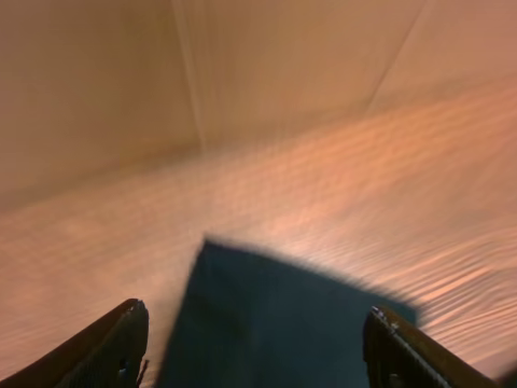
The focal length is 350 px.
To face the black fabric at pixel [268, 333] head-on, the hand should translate 0.3 inches right and 4.2 inches down.
